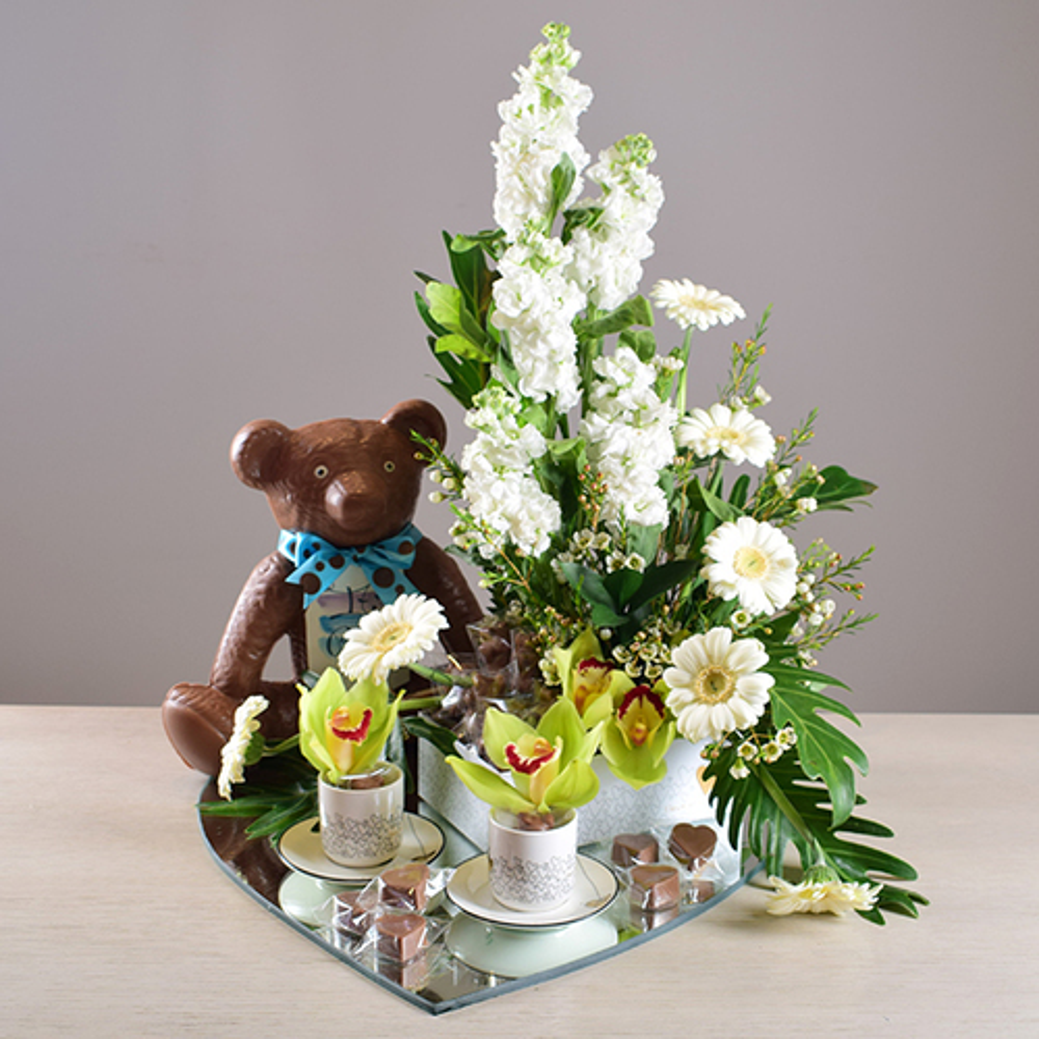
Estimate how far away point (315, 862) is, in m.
0.865
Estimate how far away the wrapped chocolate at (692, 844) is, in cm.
86.5
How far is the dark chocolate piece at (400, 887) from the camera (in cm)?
78.5
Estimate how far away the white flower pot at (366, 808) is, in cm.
83.2
